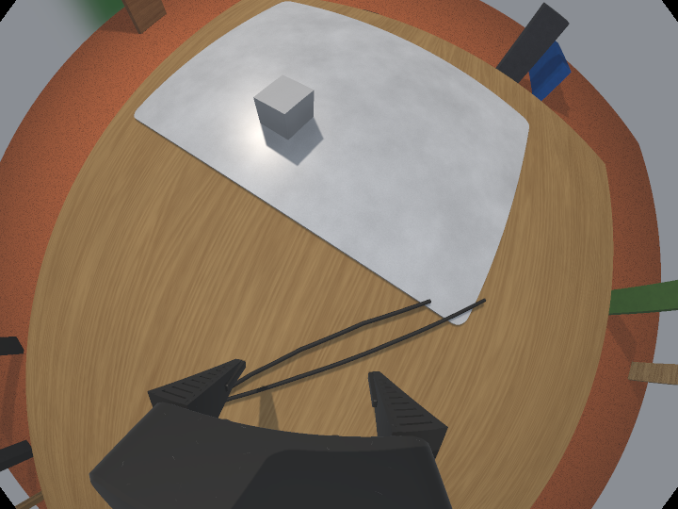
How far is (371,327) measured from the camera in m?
0.165

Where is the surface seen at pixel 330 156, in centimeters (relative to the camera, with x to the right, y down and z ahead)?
(-0.7, -7.3, 18.2)

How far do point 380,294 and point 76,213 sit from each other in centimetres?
29.6

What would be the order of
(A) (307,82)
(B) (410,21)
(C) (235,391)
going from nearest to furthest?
1. (C) (235,391)
2. (A) (307,82)
3. (B) (410,21)

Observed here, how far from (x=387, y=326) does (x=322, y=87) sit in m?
0.206

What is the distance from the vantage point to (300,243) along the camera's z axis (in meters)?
0.170

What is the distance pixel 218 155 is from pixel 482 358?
0.261 metres

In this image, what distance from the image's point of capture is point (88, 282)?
0.481ft

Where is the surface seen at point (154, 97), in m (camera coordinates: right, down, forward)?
(-0.191, -0.163, 0.181)

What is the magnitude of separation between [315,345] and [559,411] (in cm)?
27.4

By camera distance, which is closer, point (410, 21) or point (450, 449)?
point (450, 449)

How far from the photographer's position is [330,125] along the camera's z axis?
0.188 m

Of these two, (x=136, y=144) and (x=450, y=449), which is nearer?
(x=450, y=449)

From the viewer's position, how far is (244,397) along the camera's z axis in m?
0.148

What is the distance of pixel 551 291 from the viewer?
184 millimetres

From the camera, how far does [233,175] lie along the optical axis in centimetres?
17.3

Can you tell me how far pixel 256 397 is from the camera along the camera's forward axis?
149 mm
